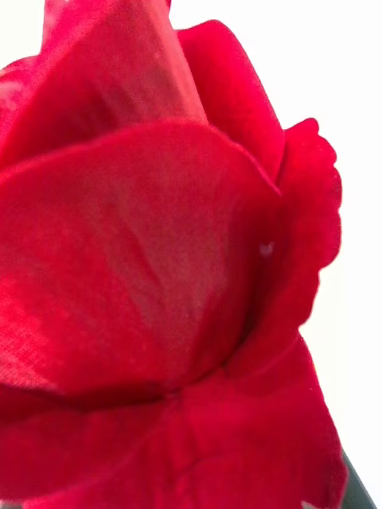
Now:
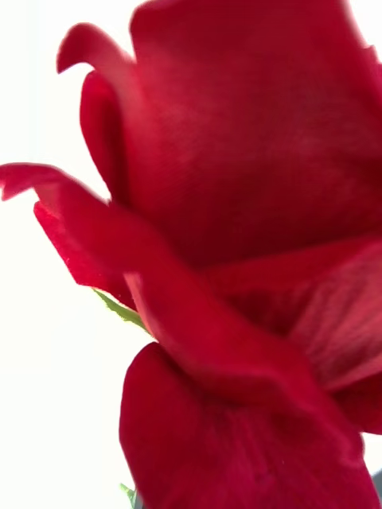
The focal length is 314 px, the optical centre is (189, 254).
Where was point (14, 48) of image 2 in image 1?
out of view
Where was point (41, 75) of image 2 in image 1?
out of view
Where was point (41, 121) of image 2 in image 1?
out of view
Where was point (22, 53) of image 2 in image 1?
out of view
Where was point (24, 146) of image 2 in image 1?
out of view
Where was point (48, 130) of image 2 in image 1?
out of view
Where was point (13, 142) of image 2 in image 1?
out of view
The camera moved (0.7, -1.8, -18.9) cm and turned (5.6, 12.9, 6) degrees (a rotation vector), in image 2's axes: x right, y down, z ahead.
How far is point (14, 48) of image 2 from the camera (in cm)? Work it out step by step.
In image 1: out of view, so can't triangulate
Depth ≈ 22.0 cm
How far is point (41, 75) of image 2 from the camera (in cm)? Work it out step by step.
In image 1: out of view, so can't triangulate
Depth ≈ 22.7 cm
